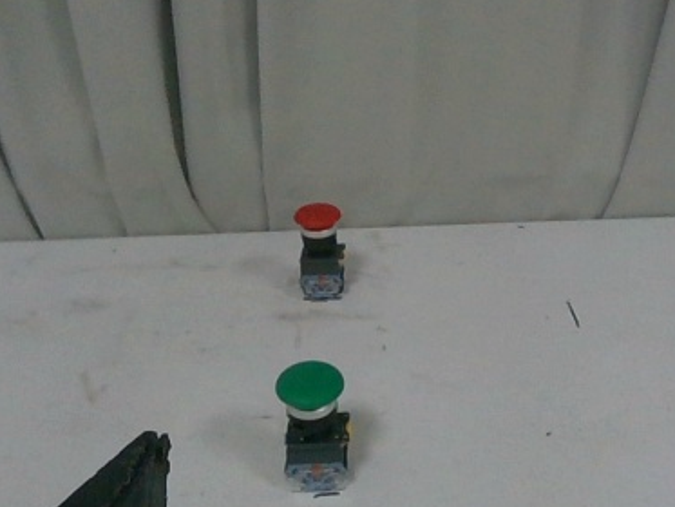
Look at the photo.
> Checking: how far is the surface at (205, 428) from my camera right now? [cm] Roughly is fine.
48
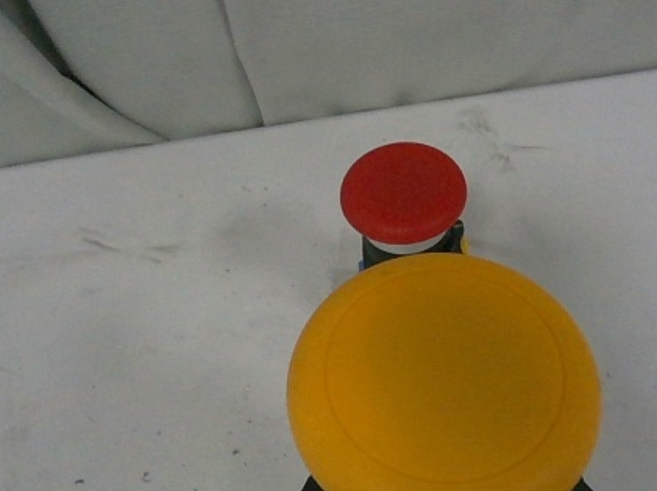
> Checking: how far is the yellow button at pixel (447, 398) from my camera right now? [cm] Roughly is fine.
7
